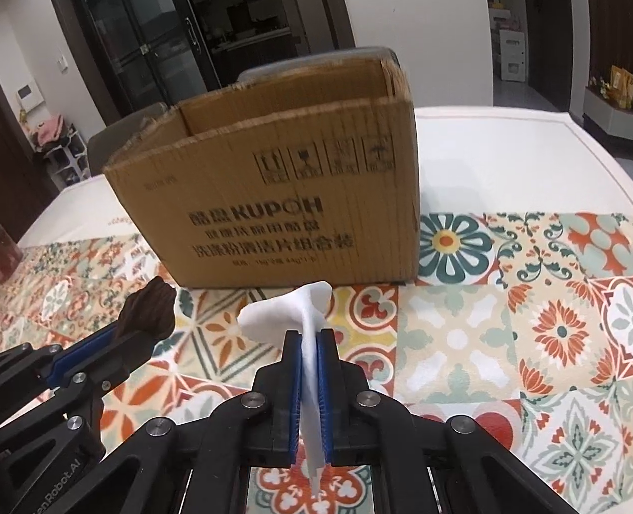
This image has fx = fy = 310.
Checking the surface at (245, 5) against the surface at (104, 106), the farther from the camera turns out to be the surface at (245, 5).
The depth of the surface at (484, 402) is 6.5 inches.
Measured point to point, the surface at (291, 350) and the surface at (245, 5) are 155.7 inches apart.
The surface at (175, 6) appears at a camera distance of 40.4 inches.
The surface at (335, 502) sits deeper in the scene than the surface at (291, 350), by 1.7 inches.
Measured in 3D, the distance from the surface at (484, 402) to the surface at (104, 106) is 85.3 inches.
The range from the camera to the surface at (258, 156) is 6.9 inches.
